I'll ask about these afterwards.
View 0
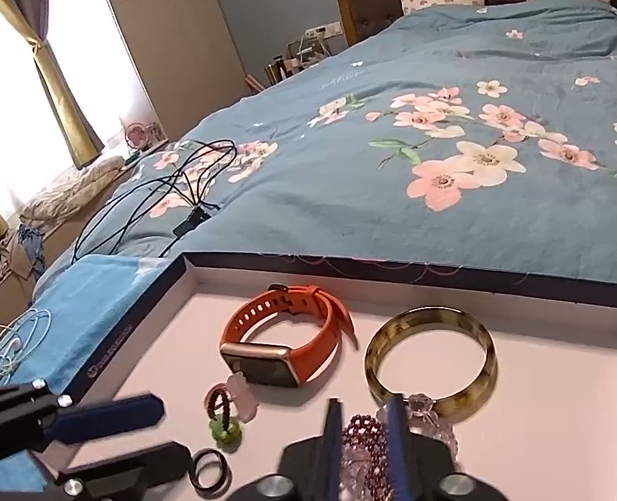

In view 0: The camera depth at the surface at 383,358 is 7.5 inches.
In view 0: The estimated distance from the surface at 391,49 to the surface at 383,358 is 58.1 inches.
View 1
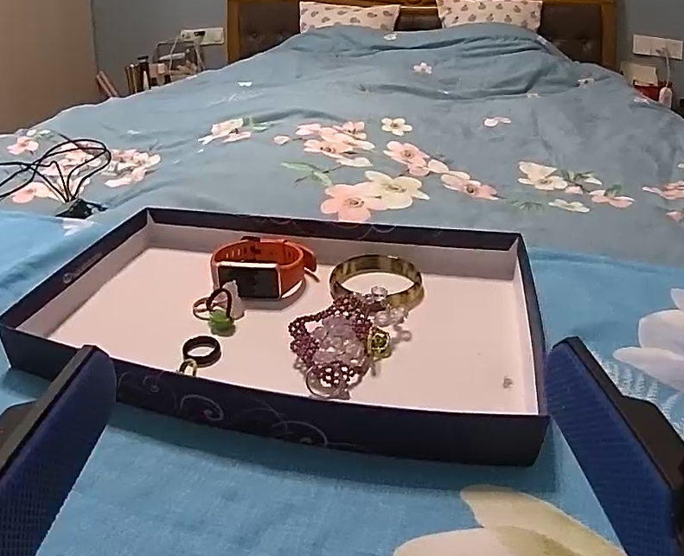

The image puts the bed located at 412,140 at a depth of 36.9 inches.
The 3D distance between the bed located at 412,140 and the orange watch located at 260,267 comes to 26.3 inches.
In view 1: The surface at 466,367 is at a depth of 11.3 inches.
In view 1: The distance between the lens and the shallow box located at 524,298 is 12.4 inches.
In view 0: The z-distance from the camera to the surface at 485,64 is 32.6 inches.
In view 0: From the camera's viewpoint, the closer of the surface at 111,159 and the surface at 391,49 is the surface at 391,49.
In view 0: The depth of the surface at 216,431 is 7.1 inches.
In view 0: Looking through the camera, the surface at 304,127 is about 32.9 inches away.
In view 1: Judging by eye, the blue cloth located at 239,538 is 7.6 inches from the camera.
